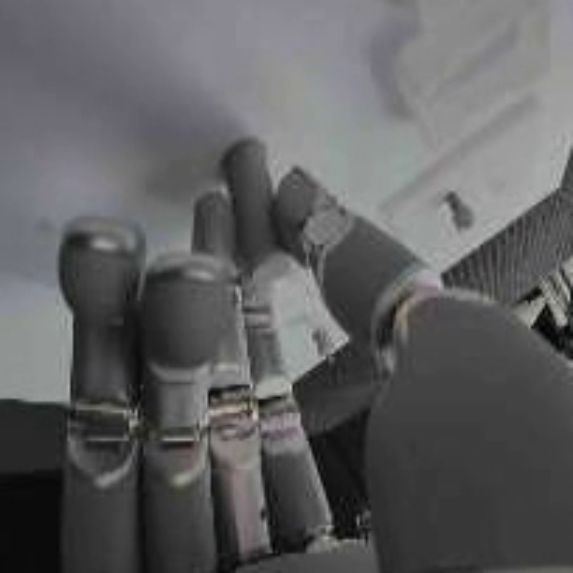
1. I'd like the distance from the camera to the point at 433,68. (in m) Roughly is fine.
0.14 m
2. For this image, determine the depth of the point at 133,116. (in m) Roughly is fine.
0.10 m
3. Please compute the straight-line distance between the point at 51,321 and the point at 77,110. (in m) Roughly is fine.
0.11 m
